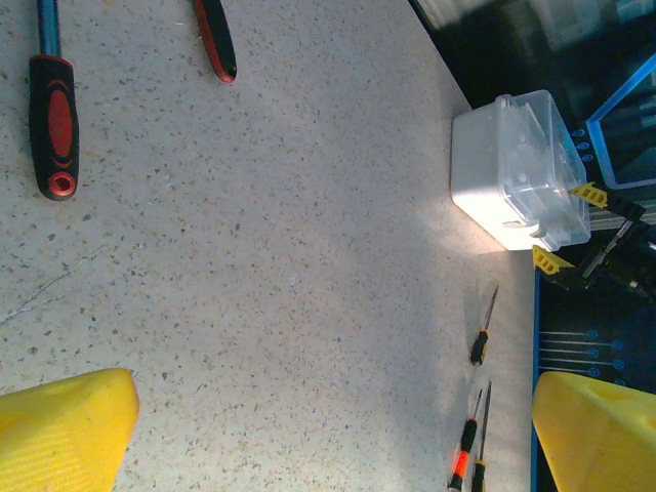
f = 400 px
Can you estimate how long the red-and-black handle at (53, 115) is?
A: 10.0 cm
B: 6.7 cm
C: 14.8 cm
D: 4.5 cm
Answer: B
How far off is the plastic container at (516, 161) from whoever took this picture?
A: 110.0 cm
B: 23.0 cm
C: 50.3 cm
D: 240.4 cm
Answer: C
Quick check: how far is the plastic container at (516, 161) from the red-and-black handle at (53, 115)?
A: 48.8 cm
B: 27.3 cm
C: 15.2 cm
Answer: A
